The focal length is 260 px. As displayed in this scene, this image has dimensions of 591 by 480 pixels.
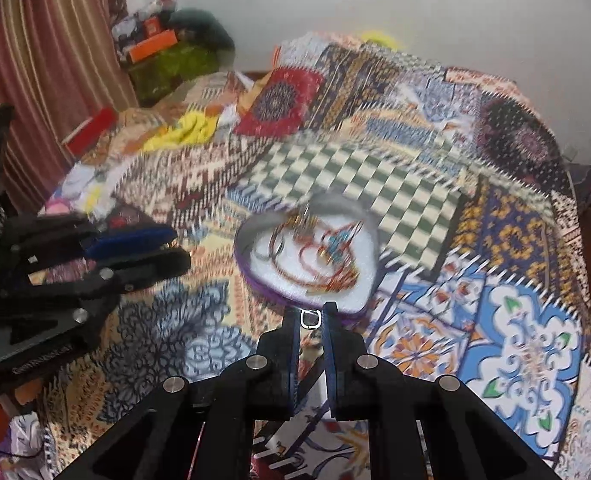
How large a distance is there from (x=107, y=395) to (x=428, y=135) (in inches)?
19.18

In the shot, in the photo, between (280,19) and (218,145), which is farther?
(280,19)

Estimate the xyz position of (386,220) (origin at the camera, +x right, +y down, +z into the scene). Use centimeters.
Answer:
(7.9, -1.7, 22.2)

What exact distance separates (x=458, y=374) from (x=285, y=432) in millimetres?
115

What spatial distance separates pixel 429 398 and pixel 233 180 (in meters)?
0.265

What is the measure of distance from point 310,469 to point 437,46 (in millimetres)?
1486

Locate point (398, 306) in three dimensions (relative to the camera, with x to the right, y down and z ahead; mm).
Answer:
(72, 47, 174)

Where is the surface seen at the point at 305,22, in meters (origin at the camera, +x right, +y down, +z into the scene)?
(0.042, -1.189, 1.083)

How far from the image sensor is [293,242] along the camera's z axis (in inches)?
7.35

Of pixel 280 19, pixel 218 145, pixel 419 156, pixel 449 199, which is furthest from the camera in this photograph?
pixel 280 19

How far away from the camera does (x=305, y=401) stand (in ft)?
0.434

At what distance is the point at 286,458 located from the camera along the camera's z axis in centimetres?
10.7

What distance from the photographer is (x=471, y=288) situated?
17.5 cm

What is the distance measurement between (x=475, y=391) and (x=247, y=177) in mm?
274

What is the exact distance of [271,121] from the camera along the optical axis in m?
0.532

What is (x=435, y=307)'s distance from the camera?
169 millimetres

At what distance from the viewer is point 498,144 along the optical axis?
1.312ft

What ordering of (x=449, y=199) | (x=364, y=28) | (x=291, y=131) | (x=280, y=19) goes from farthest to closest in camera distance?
(x=280, y=19) → (x=364, y=28) → (x=291, y=131) → (x=449, y=199)

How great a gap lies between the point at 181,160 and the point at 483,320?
0.362 m

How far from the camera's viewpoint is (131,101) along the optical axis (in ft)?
4.628

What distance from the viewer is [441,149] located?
1.068ft

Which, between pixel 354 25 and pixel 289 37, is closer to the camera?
pixel 354 25

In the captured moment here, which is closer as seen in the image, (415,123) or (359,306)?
(359,306)
